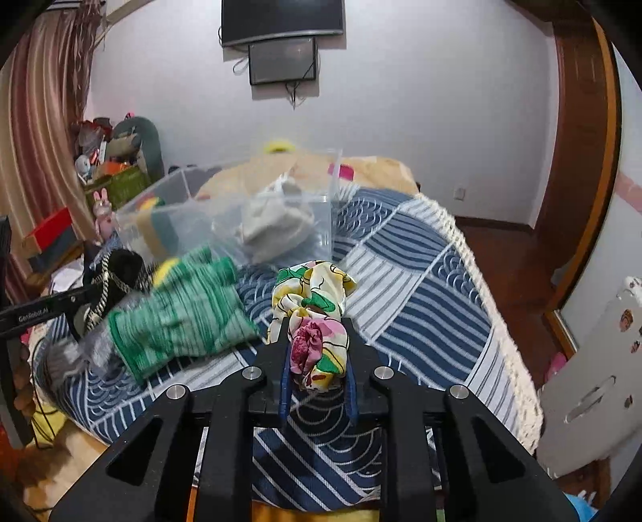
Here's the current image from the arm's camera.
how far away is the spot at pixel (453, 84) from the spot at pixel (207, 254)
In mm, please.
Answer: 1757
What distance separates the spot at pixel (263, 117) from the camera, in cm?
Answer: 133.8
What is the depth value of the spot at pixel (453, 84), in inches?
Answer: 42.3
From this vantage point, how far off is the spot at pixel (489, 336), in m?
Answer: 0.142
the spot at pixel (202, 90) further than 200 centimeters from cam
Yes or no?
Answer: no
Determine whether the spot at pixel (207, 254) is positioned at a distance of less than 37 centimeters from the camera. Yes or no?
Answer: yes
